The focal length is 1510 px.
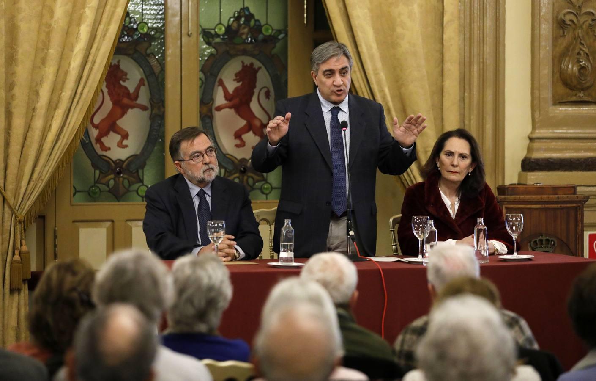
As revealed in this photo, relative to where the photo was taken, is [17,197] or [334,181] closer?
[334,181]

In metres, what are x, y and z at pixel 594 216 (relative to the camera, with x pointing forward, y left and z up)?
(10.94, -2.15, -0.19)

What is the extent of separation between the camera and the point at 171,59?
11266 millimetres

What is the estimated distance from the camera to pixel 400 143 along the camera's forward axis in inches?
320

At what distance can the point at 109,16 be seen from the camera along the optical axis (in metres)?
9.99

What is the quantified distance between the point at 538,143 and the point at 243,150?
2274 mm

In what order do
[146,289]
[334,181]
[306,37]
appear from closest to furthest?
1. [146,289]
2. [334,181]
3. [306,37]

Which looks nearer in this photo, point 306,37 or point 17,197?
point 17,197

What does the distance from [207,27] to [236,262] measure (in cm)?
436

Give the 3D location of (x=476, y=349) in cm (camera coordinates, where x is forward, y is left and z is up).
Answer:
(291, -34, -31)

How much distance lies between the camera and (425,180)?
878 centimetres

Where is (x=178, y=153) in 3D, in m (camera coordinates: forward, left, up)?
(8.30, 0.66, 0.21)

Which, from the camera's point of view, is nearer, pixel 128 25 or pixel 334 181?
pixel 334 181

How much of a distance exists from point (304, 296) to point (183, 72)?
25.9 feet

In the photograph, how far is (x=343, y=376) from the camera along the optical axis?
3.54 meters

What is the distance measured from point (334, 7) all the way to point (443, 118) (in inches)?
45.2

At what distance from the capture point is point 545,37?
11.0 meters

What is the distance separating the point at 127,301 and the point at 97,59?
643 cm

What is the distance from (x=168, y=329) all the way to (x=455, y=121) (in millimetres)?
6660

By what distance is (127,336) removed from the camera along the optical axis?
2937mm

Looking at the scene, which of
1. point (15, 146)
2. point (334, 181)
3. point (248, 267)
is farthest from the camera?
point (15, 146)

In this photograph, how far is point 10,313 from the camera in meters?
9.48

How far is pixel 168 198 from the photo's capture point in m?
8.22
